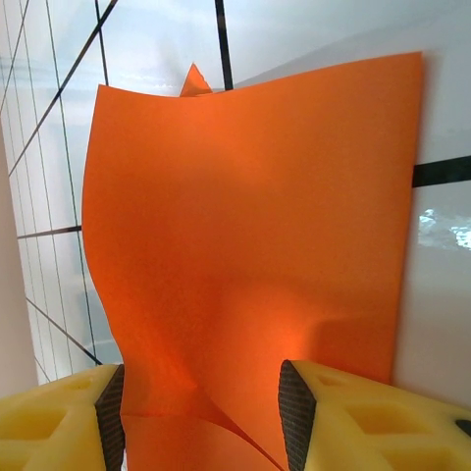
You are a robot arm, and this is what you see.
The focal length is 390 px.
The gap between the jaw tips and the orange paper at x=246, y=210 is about 2 inches.
